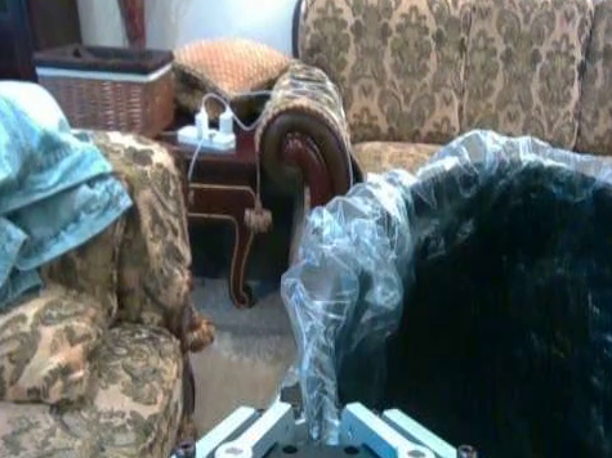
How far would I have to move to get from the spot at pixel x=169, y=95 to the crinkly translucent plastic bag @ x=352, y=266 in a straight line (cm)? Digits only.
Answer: 163.5
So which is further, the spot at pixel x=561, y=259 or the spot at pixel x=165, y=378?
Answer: spot at pixel x=165, y=378
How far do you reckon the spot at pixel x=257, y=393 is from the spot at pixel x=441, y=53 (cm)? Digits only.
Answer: 137.4
